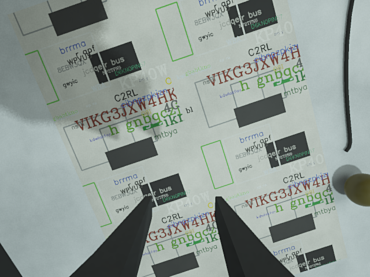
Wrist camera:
1. the depth at the surface at <112, 65>?
0.182 meters.
2. How far is the surface at <148, 117> from the surface at <101, 116>?
0.038 meters.
3. Find the depth of the ball seen at <358, 189>.
0.184 meters.
4. depth of the surface at <148, 117>
0.190 meters.
